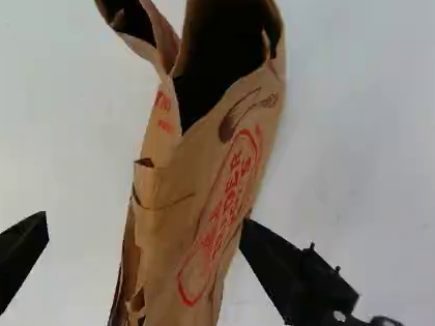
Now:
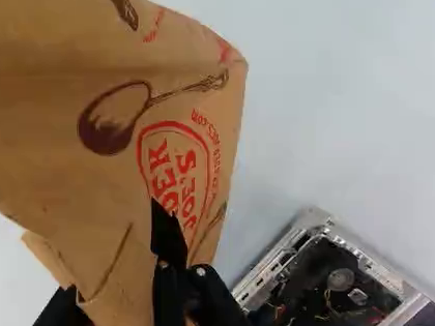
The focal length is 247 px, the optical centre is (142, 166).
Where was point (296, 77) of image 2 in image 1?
out of view
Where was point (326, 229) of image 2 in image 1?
out of view
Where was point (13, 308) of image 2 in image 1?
out of view
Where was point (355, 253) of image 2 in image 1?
out of view
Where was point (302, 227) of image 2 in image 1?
out of view
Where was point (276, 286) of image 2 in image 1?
out of view
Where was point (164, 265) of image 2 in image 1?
on the gripper
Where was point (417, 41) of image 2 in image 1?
out of view
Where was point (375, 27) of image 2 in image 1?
out of view
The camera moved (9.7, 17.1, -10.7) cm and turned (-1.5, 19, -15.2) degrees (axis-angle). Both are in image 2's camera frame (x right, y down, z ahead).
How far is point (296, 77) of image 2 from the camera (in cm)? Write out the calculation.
In image 1: out of view, so can't triangulate
Depth by eye: about 54.0 cm
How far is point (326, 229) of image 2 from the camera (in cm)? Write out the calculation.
In image 1: out of view, so can't triangulate
Depth by eye: about 50.1 cm
